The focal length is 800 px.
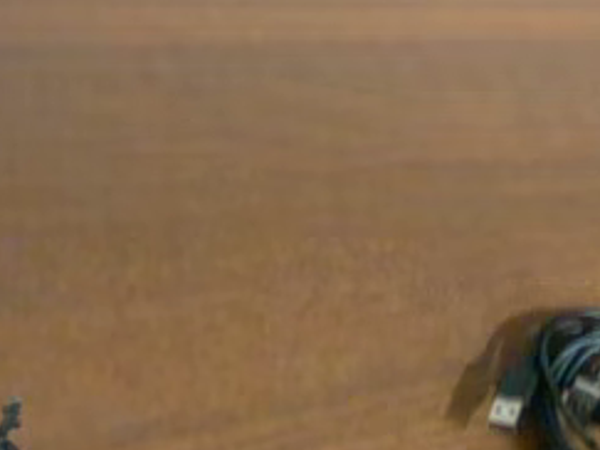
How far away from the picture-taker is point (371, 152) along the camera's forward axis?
0.429m

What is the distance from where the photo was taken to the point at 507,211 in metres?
0.410

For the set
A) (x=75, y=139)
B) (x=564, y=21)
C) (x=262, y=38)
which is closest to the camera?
(x=75, y=139)

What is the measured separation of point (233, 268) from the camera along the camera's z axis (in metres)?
0.372

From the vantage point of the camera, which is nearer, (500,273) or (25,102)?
(500,273)

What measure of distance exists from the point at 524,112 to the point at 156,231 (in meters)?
0.223

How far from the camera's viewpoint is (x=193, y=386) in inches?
13.13

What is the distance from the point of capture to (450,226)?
400 millimetres

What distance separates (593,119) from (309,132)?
174 millimetres

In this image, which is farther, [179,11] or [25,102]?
[179,11]

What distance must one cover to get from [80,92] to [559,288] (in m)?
0.264

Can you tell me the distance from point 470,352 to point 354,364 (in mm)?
53

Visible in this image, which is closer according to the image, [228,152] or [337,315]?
[337,315]

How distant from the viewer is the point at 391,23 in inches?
19.81

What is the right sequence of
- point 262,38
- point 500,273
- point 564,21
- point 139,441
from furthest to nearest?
1. point 564,21
2. point 262,38
3. point 500,273
4. point 139,441

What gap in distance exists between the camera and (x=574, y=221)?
0.410m

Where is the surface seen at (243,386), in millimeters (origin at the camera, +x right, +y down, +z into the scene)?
(-22, 66, 335)

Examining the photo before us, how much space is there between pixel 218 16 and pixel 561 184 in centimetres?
22.5

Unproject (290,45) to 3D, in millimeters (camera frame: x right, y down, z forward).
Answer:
(-4, -106, 478)

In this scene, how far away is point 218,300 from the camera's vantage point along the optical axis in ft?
1.183

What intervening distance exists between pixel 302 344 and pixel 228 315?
0.035m

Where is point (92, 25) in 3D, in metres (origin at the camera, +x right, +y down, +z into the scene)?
(-0.114, -0.112, 0.470)

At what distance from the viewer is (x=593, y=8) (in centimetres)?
54.1
